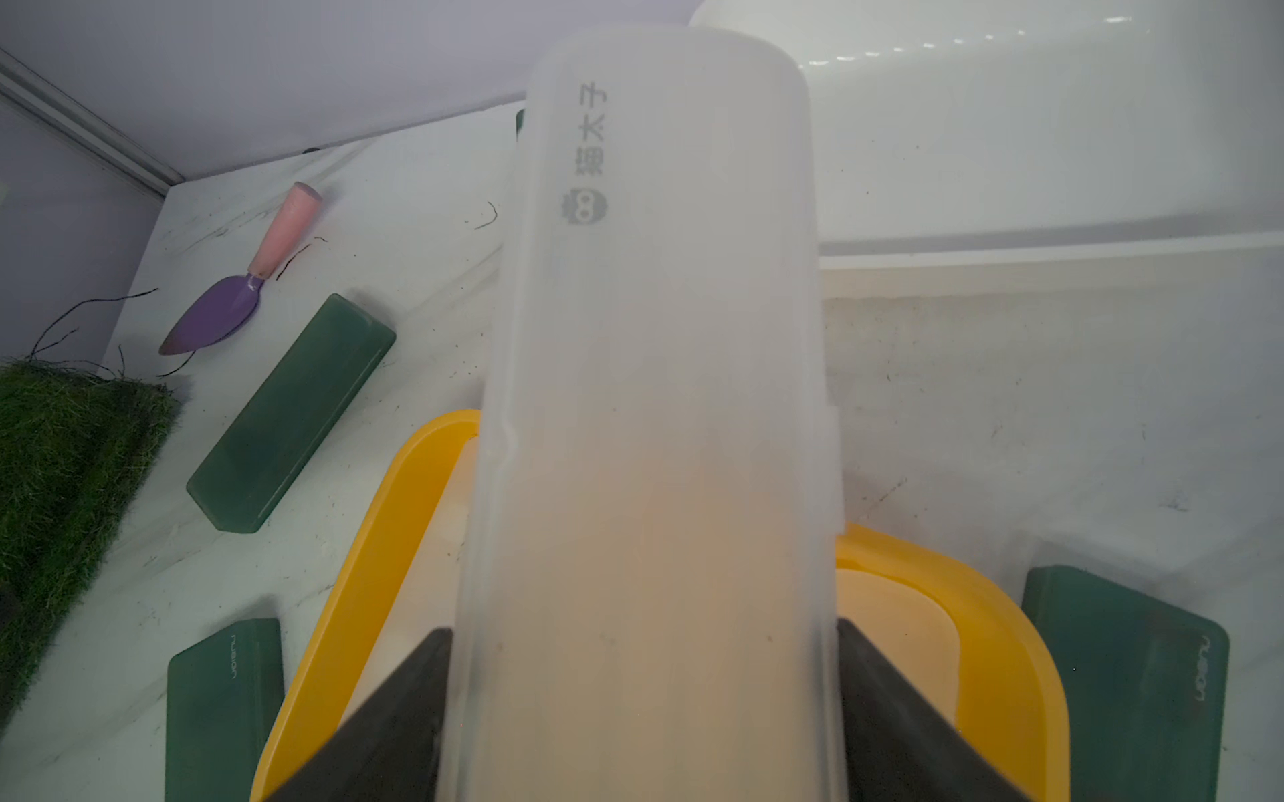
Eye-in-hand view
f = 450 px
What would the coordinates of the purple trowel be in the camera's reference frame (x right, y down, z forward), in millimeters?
(-422, -81, 464)
